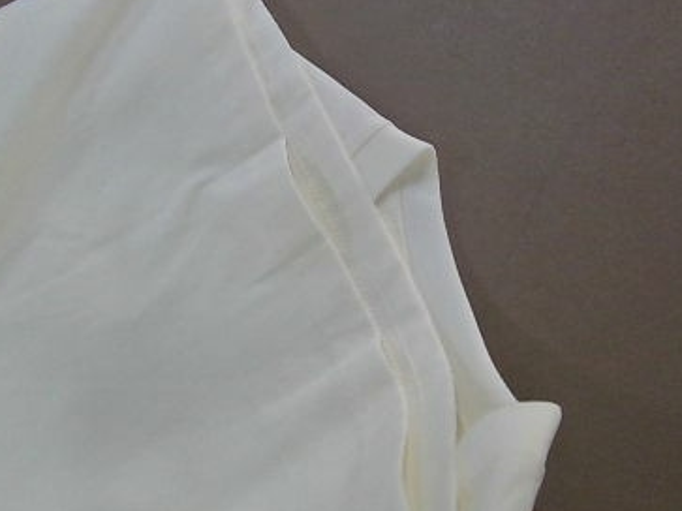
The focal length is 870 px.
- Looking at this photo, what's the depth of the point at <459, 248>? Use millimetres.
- 330 mm
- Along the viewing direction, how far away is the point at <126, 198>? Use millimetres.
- 374 mm
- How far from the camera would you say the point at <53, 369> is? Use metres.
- 0.358 m
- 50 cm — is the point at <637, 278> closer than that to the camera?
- yep
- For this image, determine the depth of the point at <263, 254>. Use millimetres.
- 346 mm
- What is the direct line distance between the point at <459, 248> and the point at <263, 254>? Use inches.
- 3.0 in
